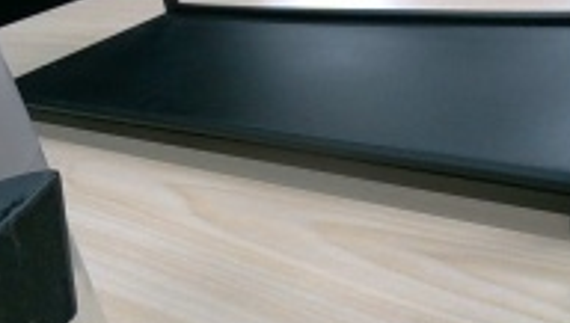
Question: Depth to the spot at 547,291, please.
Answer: 5.5 inches

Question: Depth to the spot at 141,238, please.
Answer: 7.3 inches

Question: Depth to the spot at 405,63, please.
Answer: 10.2 inches

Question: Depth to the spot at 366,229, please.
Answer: 6.7 inches

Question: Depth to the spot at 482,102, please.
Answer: 8.4 inches

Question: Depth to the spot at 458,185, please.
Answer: 7.3 inches

